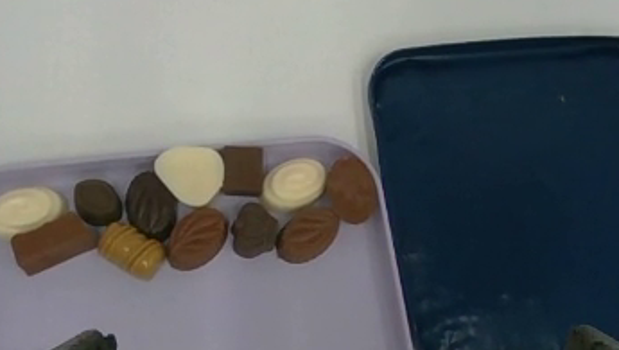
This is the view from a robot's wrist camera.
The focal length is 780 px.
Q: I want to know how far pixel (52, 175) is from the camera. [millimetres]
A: 402
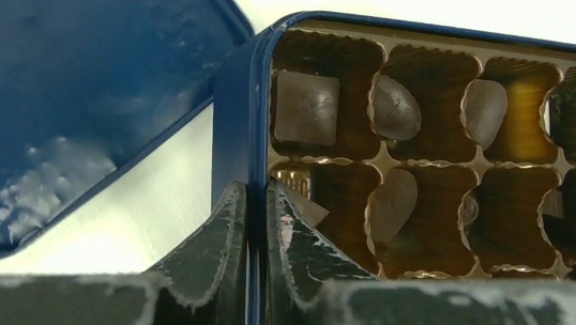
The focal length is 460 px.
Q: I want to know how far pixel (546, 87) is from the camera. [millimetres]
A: 188
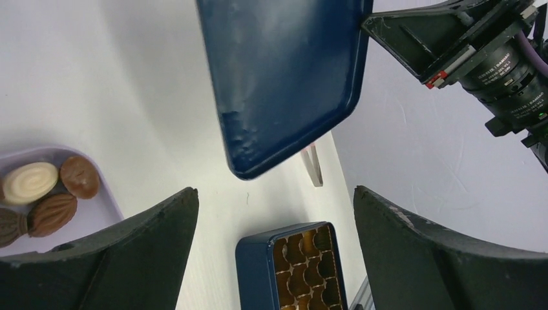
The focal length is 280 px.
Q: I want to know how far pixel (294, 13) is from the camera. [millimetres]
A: 216
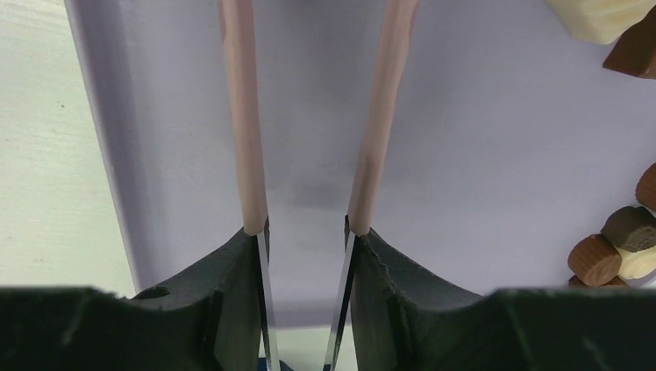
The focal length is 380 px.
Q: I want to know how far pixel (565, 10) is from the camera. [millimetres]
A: 122
